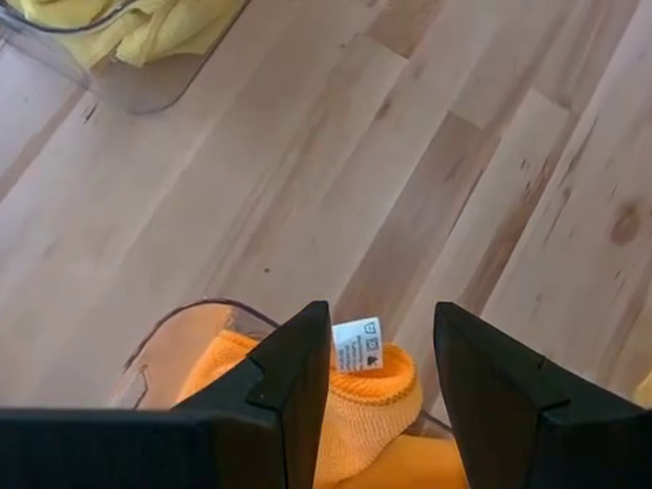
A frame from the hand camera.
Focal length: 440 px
So how far is the orange towel seen at (371, 398) from the surface at (444, 122) (millimetres)? 217
At what distance from the camera does the surface at (503, 212) appear (millimetres)? 308
What's the z-distance of the surface at (444, 122) from the camera (millimetres)? 318
Estimate the camera's range to the surface at (257, 294). I need it in millimetres. 295
From where this photo was taken, how far away is the orange towel seen at (371, 398) (millimetres)? 181
Q: distance between the surface at (577, 50) and the surface at (67, 405) (millimetres)? 440
Which sits in front relative to the camera, the surface at (577, 50) or the surface at (530, 401)? surface at (530, 401)
How far is the surface at (67, 405) from where the picture was taken (millimetres)? 280
